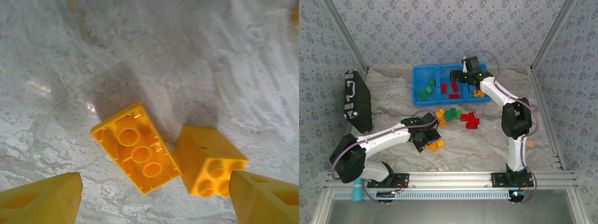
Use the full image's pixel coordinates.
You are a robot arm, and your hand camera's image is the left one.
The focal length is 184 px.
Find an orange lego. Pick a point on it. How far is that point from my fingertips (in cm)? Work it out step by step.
Where the fingertips would meet: pixel (154, 181), depth ≈ 9.3 cm
Orange lego: pixel (205, 161), depth ≈ 10.7 cm
Forward = object depth - fingertip depth = 10.7 - 9.3 = 1.4 cm
Right of the fingertips ≈ 3.0 cm
Down from the fingertips ≈ -0.6 cm
Straight-line distance = sqrt(forward^2 + right^2 + down^2) = sqrt(1.4^2 + 3.0^2 + (-0.6)^2) = 3.4 cm
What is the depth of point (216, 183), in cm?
11.7
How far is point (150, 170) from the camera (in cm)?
12.6
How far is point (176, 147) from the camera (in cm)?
14.5
